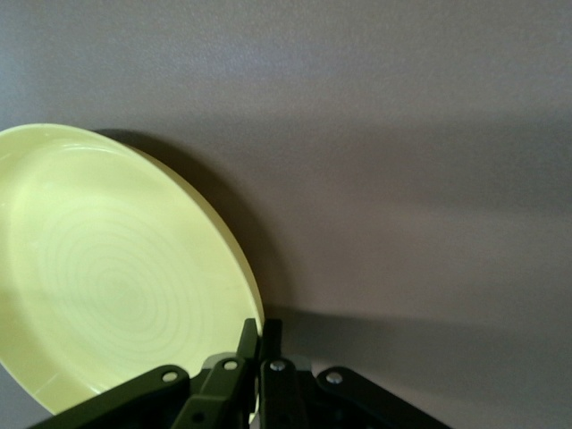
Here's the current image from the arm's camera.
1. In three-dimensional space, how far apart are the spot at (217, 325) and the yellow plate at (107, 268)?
approx 6.6 centimetres
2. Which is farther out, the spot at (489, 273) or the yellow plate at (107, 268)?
The farther one is the yellow plate at (107, 268).
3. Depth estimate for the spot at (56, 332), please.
Maybe 20.8 centimetres.
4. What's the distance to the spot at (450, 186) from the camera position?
Approximately 12.1 centimetres.
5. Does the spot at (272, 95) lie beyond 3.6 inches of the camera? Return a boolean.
True
